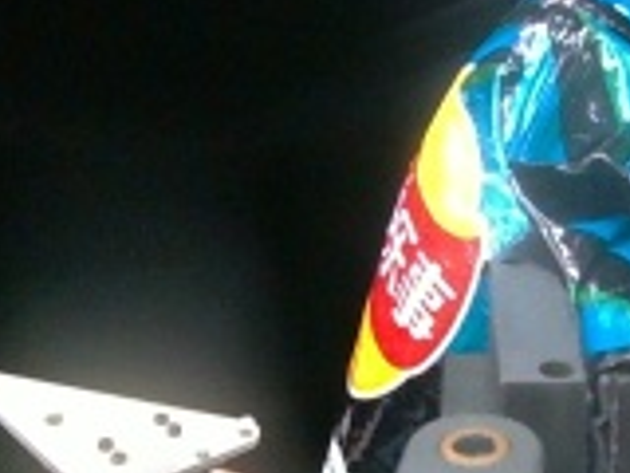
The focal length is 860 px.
If I drew a straight line from pixel 379,183 to pixel 584,210, how long would it be in centimeters? A rough figure will do. 115 centimetres
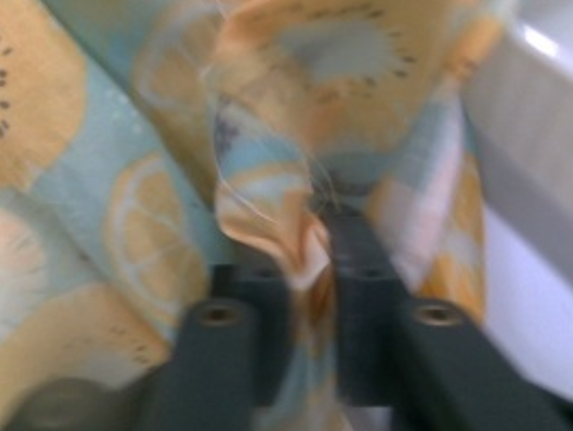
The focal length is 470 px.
If I drew a straight line from pixel 561,217 to pixel 351,330, how long would it be in centimeters? A rough figure will do. 7 centimetres
